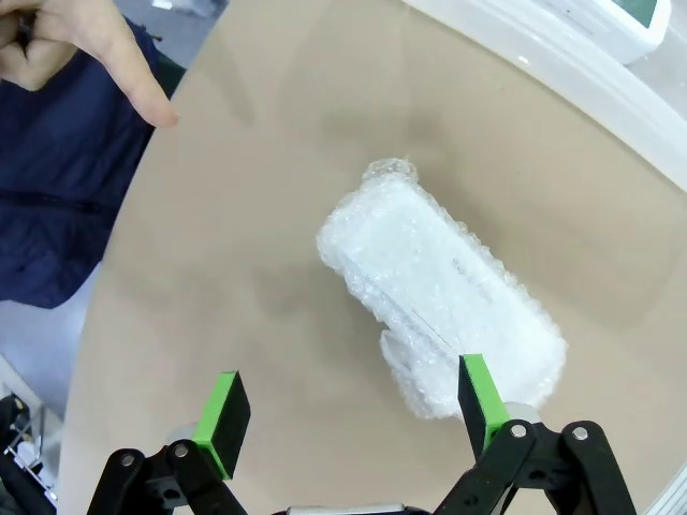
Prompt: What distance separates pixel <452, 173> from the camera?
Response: 254 millimeters

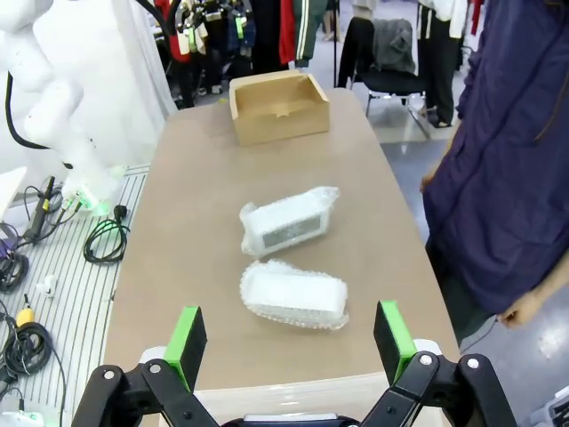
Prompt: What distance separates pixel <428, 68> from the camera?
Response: 2087 millimeters

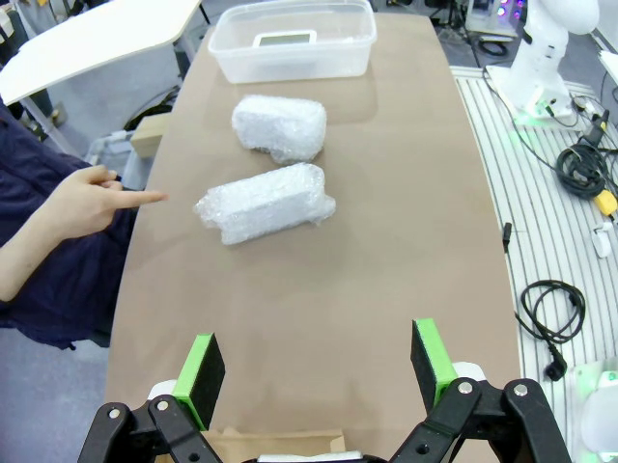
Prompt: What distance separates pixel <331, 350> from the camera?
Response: 438 millimeters

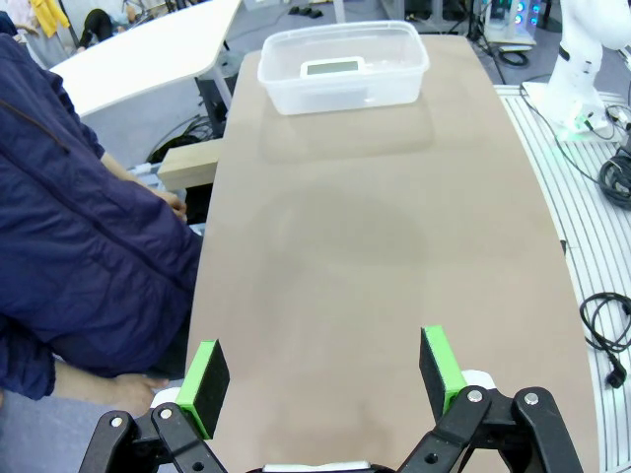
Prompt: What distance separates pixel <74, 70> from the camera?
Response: 1146 millimeters

